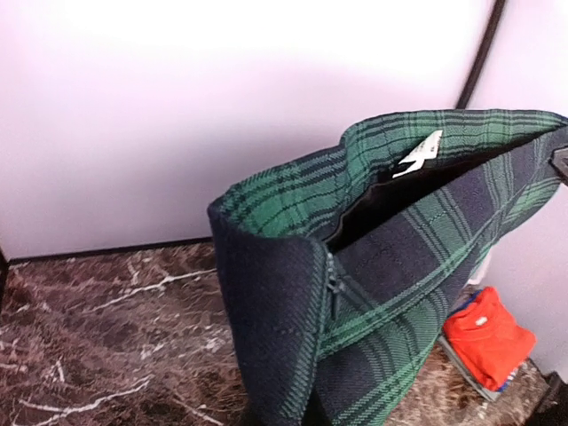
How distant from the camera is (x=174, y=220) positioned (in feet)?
2.079

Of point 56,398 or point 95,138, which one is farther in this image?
point 95,138

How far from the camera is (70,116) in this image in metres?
0.409

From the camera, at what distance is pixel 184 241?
669mm

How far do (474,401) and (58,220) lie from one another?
36.40 inches

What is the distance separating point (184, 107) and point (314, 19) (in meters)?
0.289

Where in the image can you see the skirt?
(390, 266)

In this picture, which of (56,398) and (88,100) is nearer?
(56,398)

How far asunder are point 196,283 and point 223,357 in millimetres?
164

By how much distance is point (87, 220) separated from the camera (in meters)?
0.539

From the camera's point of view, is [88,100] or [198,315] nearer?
[88,100]

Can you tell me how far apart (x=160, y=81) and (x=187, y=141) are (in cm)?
12.9

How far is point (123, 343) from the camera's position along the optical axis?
1.419 feet

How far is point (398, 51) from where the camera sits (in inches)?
23.18

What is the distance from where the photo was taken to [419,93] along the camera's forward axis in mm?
695

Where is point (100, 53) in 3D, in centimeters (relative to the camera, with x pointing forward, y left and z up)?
(37.3, 27.3, 24.9)

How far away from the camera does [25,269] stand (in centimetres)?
47.1

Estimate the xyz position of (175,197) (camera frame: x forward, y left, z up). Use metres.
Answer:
(0.601, 0.207, 0.035)
